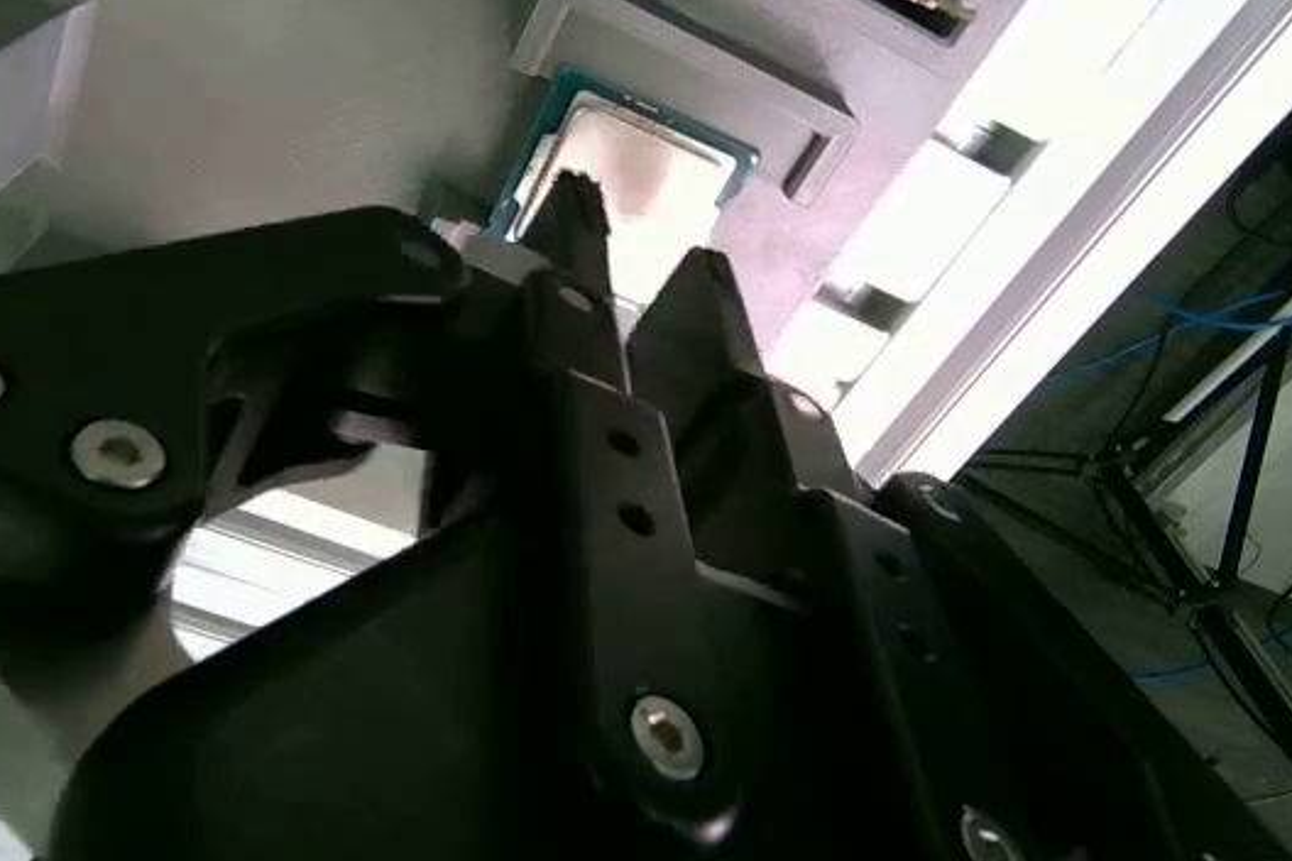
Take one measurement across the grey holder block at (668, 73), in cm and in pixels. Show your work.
Real size ≈ 5.7 cm
Edges: (531, 10), (843, 153)
Apparent size = √((843 − 531)² + (153 − 10)²) = 343 px
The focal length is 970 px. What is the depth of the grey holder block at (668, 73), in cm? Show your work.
Distance from the camera = focal length × real size / apparent size = 970 × 5.7 / 343 = 16.1 cm
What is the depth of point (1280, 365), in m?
1.012
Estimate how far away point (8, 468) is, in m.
0.065
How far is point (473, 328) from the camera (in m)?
0.108
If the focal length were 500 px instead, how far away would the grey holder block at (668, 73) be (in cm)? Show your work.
Distance from the camera = focal length × real size / apparent size = 500 × 5.7 / 343 = 8.3 cm
